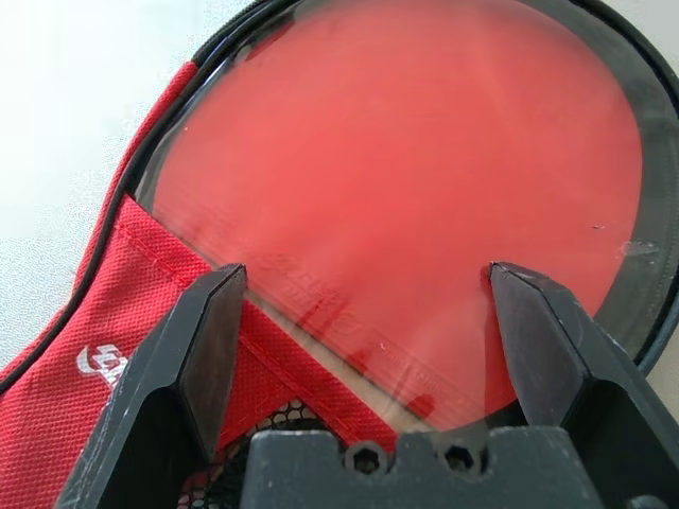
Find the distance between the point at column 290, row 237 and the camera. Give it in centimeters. 13.1 cm
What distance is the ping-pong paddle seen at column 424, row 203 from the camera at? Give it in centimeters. 13.2 cm
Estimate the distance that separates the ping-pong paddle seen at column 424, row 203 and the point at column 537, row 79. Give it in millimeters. 63 mm
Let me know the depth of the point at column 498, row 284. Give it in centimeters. 11.6 cm
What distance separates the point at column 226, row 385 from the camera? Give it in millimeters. 98 mm
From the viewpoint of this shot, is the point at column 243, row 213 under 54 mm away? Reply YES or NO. NO
